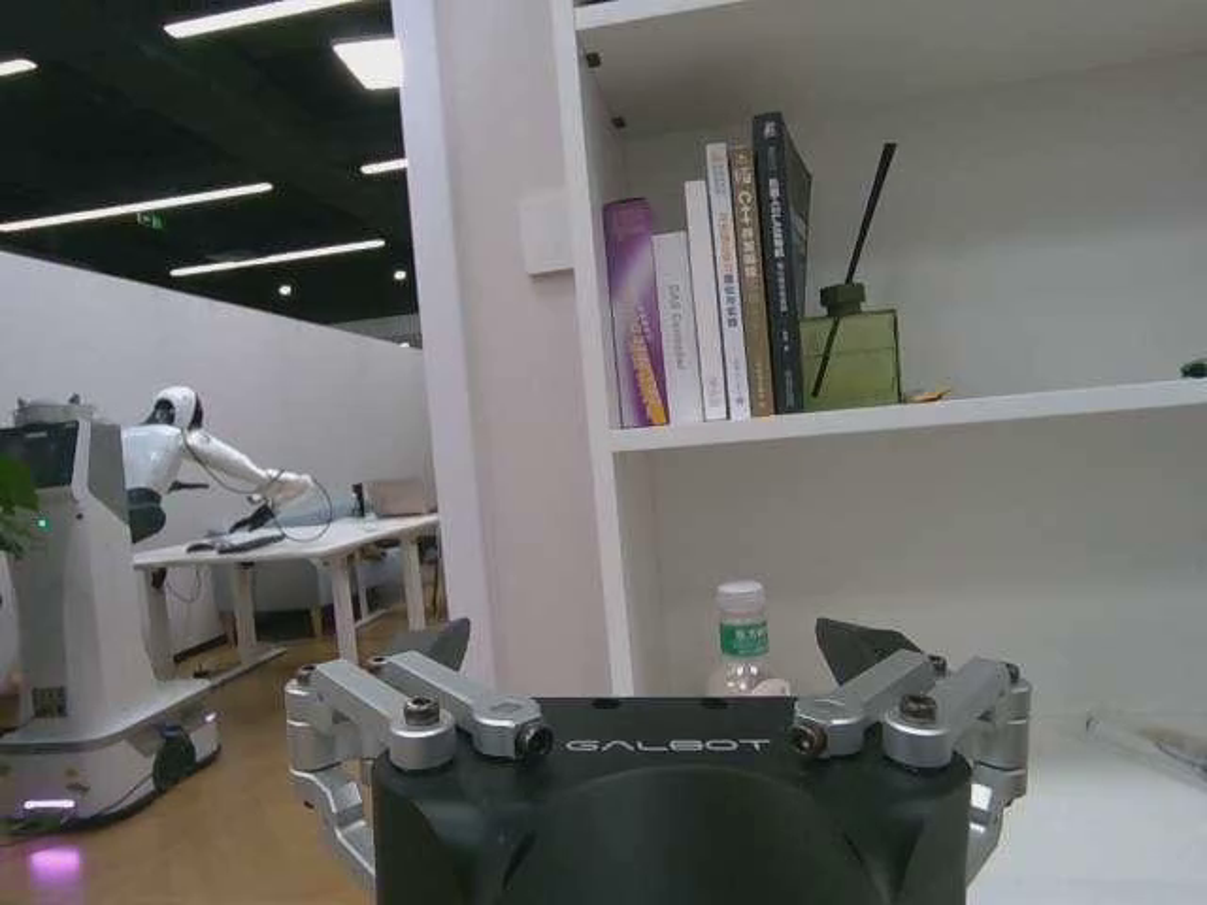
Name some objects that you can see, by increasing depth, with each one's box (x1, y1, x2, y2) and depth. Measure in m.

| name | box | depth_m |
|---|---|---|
| white desk | [967, 716, 1207, 905] | 0.587 |
| clear plastic bottle | [707, 581, 790, 698] | 0.618 |
| book | [752, 113, 811, 413] | 0.632 |
| book | [730, 145, 775, 417] | 0.634 |
| book | [705, 141, 751, 420] | 0.639 |
| book | [685, 181, 728, 420] | 0.643 |
| book | [653, 232, 703, 424] | 0.655 |
| book | [604, 198, 668, 426] | 0.661 |
| green reed diffuser | [802, 143, 901, 411] | 0.685 |
| green plant | [0, 456, 38, 558] | 2.036 |
| white humanoid robot | [123, 387, 315, 543] | 2.717 |
| white desk | [134, 515, 439, 679] | 3.036 |

